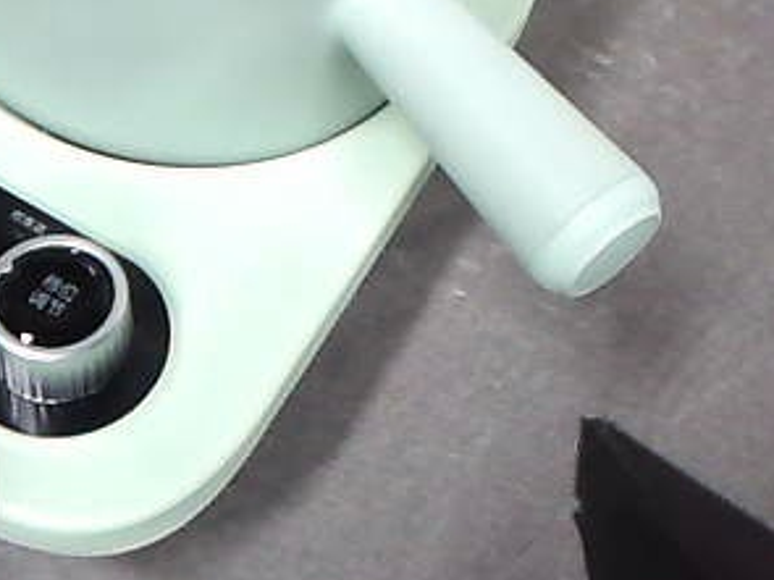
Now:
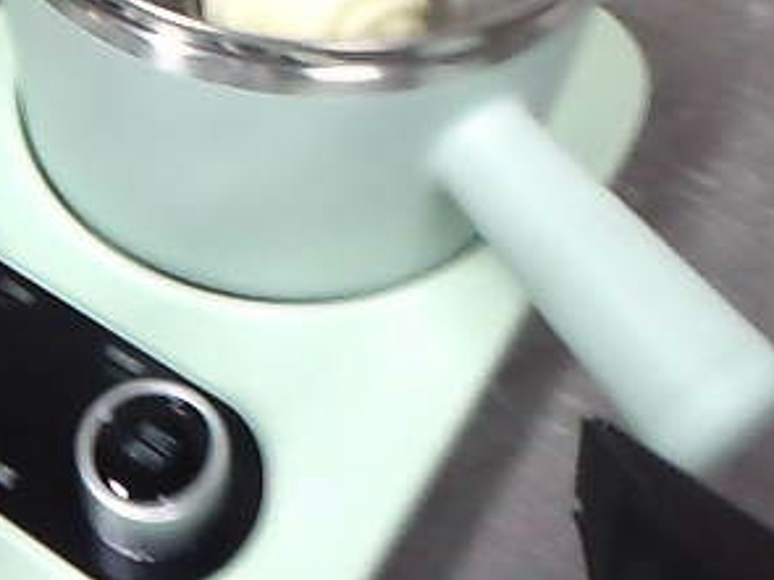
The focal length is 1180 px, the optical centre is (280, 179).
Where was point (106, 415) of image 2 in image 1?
[8, 268]
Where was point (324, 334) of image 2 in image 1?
[227, 196]
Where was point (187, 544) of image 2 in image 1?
[88, 387]
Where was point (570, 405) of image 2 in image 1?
[467, 269]
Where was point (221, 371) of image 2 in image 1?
[122, 229]
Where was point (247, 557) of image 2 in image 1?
[147, 401]
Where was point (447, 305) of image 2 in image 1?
[348, 167]
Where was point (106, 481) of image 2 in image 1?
[9, 329]
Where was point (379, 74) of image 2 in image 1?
out of view
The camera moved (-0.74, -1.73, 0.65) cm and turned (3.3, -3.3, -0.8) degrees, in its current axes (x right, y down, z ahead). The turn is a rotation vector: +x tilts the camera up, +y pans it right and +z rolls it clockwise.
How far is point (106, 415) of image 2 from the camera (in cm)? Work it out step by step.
Same point in image 1: (8, 268)
Lens distortion: small
Without the rotation = (8, 268) rotated by (-3.3, 3.3, 0.8) degrees = (76, 332)
Parallax in y = 332 − 415 = -83 px
Pixels from centre = 332 − 179 = 153 px
Depth = (focal length × move down − pixels from centre × move ahead) / parallax = (1180 × (-1.73) − 153 × 0.65) / (-83) = (-2041.4 − 99.45) / (-83) = -2140.85 / (-83) = 25.8 cm
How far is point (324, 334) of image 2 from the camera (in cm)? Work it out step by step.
Same point in image 1: (227, 196)
Lens distortion: small
Without the rotation = (227, 196) rotated by (-3.3, 3.3, 0.8) degrees = (294, 264)
Parallax in y = 264 − 334 = -70 px
Pixels from centre = 264 − 179 = 85 px
Depth = (focal length × move down − pixels from centre × move ahead) / parallax = (1180 × (-1.73) − 85 × 0.65) / (-70) = (-2041.4 − 55.25) / (-70) = -2096.65 / (-70) = 30.0 cm
